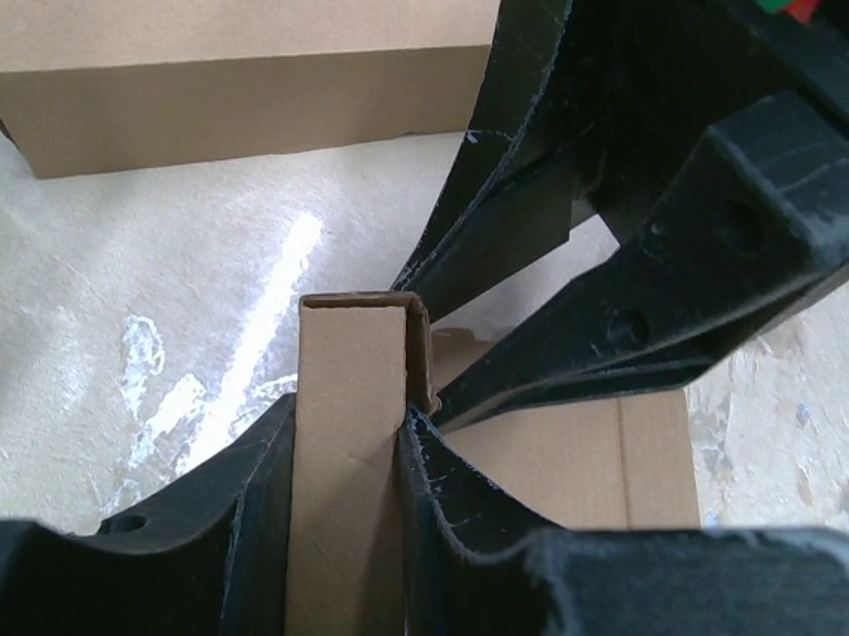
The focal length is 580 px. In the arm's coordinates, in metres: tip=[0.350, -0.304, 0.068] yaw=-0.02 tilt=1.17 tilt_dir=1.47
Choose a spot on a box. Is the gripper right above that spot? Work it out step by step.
Box: pixel (110, 60)
Where the gripper would land: (350, 409)
Error right in the image: about -0.072 m
Error up in the image: about 0.100 m
Image right, in the arm's axes = (cos(yaw), sin(yaw)) = (cos(-0.02), sin(-0.02)) = (1.000, -0.020)
Image up, in the arm's axes = (-sin(yaw), cos(yaw)) = (0.020, 1.000)
Move = error right * image right + error up * image up = -0.072 * (1.000, -0.020) + 0.100 * (0.020, 1.000) = (-0.070, 0.101) m
Goal = tip + move = (0.350, -0.304) + (-0.070, 0.101) = (0.280, -0.203) m
Length of the move = sqrt((-0.070)^2 + 0.101^2) = 0.123 m
Lined up (within 0.02 m)? 0.123 >= 0.02, so no
